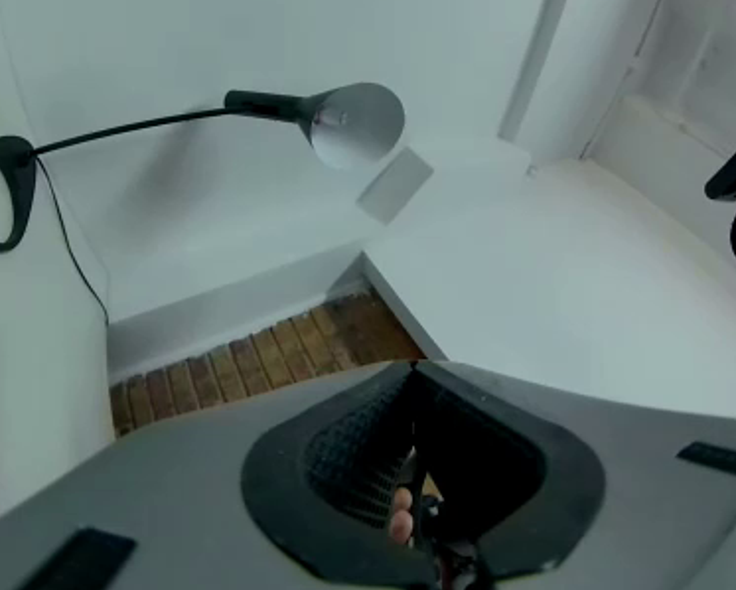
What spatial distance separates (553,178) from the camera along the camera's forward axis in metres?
1.142

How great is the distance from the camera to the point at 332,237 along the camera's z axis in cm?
73.8

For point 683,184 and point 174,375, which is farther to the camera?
point 683,184

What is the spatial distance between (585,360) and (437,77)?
2.690 feet

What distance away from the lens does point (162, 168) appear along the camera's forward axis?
1.631ft

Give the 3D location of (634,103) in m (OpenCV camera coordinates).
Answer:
(1.431, -0.949, 0.993)

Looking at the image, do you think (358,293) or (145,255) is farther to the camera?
(358,293)

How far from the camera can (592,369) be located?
2.022 ft

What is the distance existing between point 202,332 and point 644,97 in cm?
225.2

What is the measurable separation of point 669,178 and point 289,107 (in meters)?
1.847

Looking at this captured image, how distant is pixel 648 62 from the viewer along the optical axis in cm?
85.1

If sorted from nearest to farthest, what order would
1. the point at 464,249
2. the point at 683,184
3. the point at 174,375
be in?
the point at 174,375 < the point at 464,249 < the point at 683,184

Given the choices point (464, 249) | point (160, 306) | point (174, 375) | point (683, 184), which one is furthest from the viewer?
point (683, 184)

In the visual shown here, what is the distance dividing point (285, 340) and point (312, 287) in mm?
153

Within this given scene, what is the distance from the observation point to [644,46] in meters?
0.758

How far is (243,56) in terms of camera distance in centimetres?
40.3

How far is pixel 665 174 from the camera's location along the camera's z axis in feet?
3.377

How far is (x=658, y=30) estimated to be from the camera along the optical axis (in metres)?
0.695

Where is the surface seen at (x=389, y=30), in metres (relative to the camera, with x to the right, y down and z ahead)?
(0.032, -0.554, 0.471)

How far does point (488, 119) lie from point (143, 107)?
3.202 feet

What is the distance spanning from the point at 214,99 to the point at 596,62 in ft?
4.691

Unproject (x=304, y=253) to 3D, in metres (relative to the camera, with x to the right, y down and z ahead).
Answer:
(-0.150, -0.094, 0.700)

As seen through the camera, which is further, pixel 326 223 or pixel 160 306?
pixel 326 223
